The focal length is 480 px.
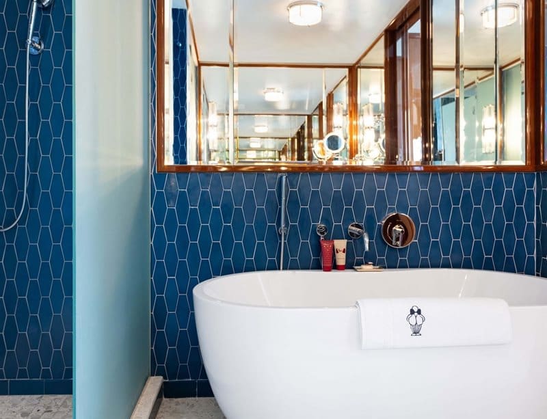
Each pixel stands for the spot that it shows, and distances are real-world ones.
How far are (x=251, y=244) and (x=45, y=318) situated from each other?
1127 mm

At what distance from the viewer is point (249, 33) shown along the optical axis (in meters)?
2.54

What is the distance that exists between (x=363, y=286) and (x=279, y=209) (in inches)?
22.8

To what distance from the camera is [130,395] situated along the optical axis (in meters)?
2.05

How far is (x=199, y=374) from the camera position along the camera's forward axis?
2508 millimetres

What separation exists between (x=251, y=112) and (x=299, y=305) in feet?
3.38

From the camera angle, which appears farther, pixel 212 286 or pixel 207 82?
pixel 207 82

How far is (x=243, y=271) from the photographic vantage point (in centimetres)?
253

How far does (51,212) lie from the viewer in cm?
248

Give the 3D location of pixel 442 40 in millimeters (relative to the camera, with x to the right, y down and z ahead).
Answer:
(919, -921, 2635)

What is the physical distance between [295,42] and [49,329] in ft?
6.50

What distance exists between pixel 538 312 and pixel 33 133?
240 centimetres

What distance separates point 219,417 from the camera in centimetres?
225

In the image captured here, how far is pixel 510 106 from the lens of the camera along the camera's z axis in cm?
265

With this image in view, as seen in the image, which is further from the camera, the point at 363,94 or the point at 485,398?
the point at 363,94

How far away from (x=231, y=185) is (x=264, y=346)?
42.2 inches

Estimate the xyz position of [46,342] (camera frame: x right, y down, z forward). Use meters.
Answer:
(-1.18, 0.69, 2.51)

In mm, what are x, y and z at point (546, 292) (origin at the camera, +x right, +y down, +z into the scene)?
(1238, 378, 2189)

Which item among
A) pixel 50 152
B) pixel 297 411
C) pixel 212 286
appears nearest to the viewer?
pixel 297 411

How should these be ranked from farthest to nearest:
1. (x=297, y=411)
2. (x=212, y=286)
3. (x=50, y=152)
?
1. (x=50, y=152)
2. (x=212, y=286)
3. (x=297, y=411)

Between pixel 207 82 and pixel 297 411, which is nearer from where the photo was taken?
pixel 297 411

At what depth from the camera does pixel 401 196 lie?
259 centimetres

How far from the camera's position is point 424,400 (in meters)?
1.69
